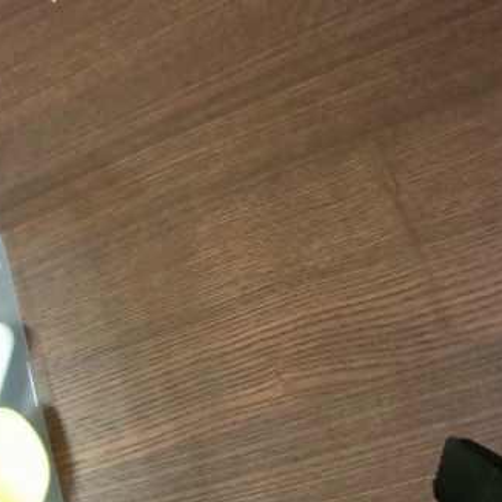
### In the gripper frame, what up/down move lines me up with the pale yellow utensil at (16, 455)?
You'd move 0.104 m down.

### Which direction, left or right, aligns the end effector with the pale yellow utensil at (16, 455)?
Looks like left.

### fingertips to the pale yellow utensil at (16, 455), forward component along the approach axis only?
About 0.106 m.

